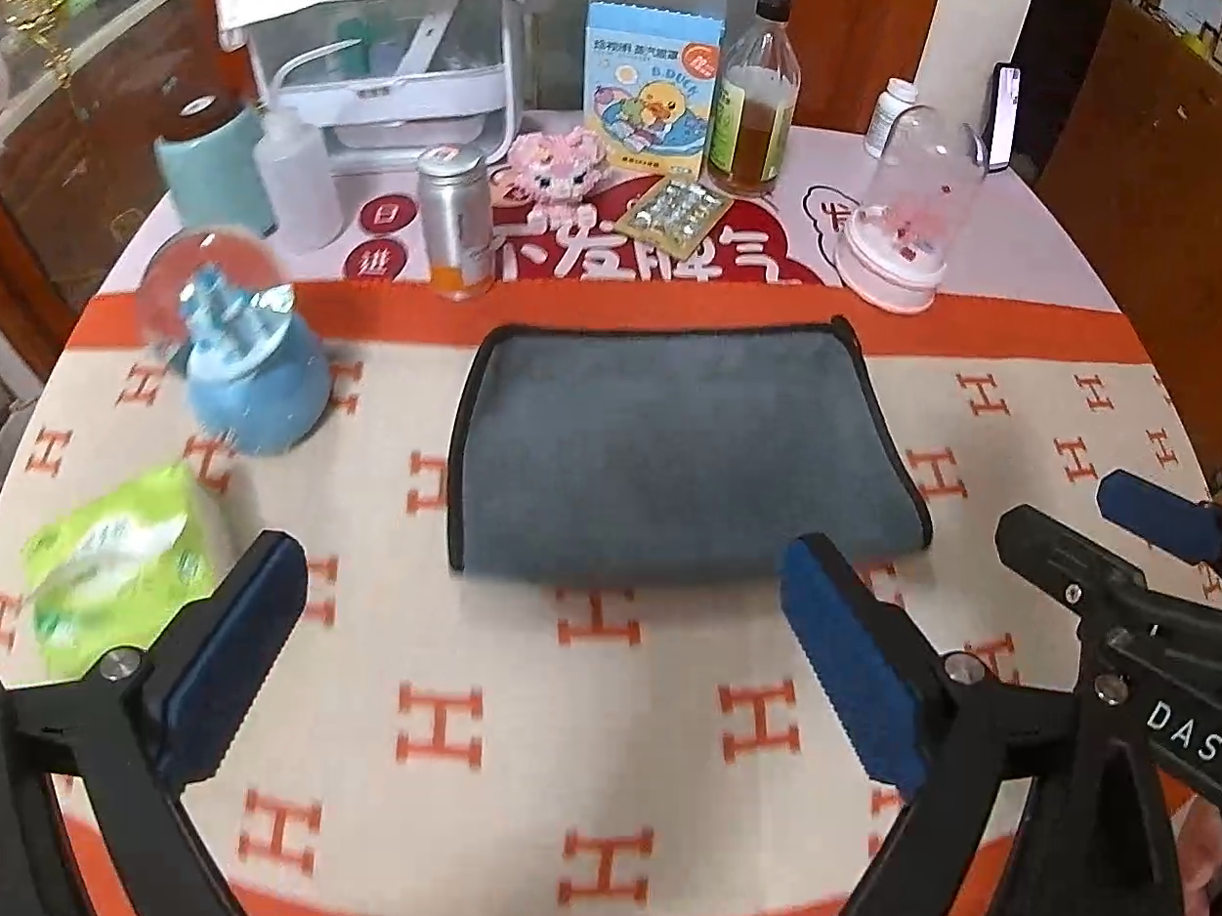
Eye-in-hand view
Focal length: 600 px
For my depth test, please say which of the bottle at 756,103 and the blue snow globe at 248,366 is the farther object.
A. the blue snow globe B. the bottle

B.

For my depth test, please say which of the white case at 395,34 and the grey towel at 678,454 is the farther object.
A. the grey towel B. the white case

B.

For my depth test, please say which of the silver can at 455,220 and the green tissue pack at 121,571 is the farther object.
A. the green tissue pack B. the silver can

B.

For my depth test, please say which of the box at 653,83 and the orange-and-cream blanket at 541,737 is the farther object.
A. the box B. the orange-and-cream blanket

A.

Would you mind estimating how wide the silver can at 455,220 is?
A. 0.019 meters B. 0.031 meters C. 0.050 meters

C.

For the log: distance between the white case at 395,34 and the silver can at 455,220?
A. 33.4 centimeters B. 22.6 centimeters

B.

